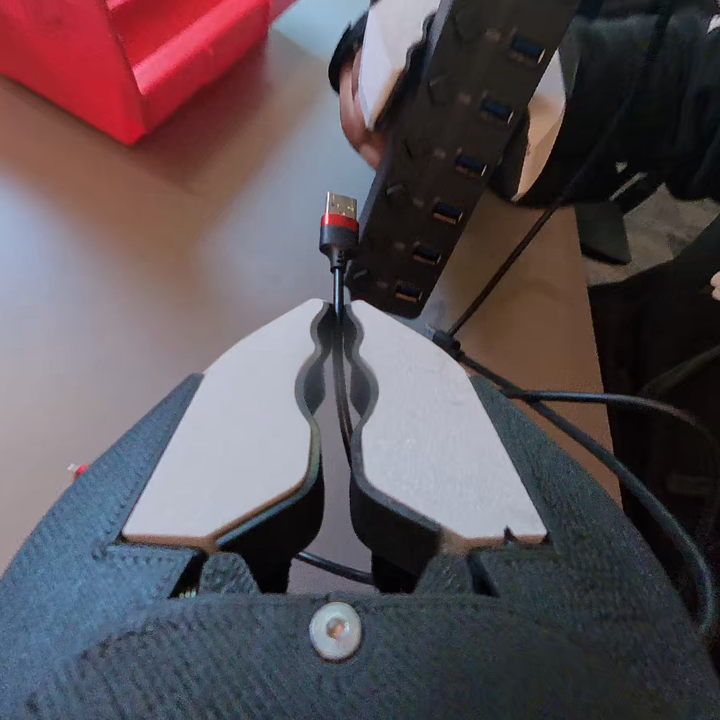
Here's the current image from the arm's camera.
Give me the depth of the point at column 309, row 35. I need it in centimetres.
35.5 centimetres.
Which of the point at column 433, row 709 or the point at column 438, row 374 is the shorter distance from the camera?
The point at column 433, row 709.
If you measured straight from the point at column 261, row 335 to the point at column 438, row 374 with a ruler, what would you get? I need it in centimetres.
4.4 centimetres.
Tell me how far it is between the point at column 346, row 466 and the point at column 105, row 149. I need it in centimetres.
24.0 centimetres.
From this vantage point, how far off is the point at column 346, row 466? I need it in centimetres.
23.9 centimetres.
